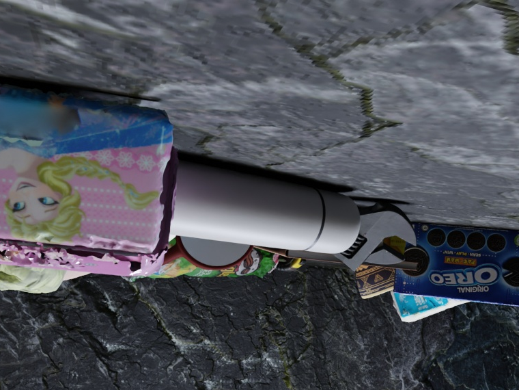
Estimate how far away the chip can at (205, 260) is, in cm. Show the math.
Edge pixels: (164, 259), (279, 257)
Real size across the view ~ 15.2 cm
Size in the image = sqrt((279 - 164)**2 + (259 - 257)**2) = 115 px
Focal length ~ 630 px
Depth = focal length * real size / size in the image = 630 * 15.2 / 115 = 83.3 cm
